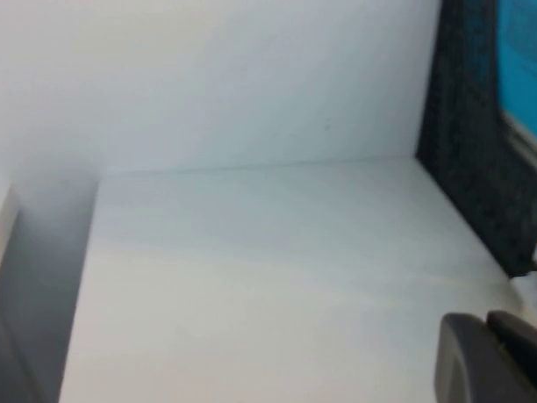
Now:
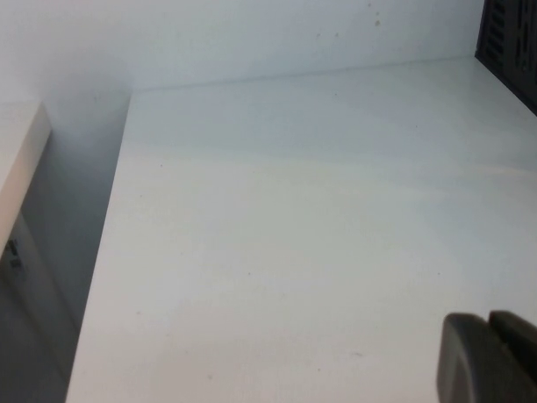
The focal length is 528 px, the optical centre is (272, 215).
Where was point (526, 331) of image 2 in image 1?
on the gripper
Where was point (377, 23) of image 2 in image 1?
[329, 126]
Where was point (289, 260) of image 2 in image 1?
[243, 366]
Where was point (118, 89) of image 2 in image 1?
[88, 175]
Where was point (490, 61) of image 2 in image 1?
[427, 163]
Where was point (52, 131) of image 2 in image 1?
[20, 210]
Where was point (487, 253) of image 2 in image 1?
[415, 363]
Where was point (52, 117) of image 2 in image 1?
[21, 198]
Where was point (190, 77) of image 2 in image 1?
[157, 166]
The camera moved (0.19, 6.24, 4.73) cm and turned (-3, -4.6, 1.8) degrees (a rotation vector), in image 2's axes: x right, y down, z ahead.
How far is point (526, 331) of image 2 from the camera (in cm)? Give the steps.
In image 1: it moves with the camera, so can't triangulate
Depth by eye ≈ 9.9 cm
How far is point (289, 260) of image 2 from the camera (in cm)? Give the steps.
In image 1: (243, 366)
Lens distortion: small
Corrected for the turn = (243, 366) rotated by (3, 4.6, -1.8) degrees = (290, 337)
Shift in y = 337 − 260 = 77 px
Pixels from centre = 337 − 215 = 122 px
Depth = (focal length × move down − pixels from centre × move ahead) ÷ shift = (528 × 6.24 − 122 × 4.73) ÷ 77 = (3294.72 − 577.06) ÷ 77 = 2717.66 ÷ 77 = 35.3 cm
